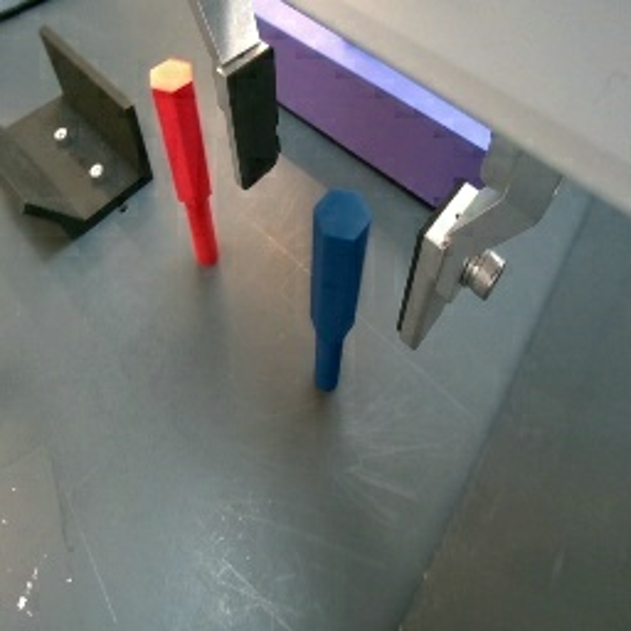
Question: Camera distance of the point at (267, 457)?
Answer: Approximately 20.8 centimetres.

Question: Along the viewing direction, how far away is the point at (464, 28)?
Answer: 6.5 centimetres, roughly.

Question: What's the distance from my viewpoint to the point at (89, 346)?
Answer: It's roughly 23.5 centimetres from the lens.

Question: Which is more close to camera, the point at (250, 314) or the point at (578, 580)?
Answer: The nearer one is the point at (578, 580).

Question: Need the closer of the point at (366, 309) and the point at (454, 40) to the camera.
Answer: The point at (454, 40), by the look of it.

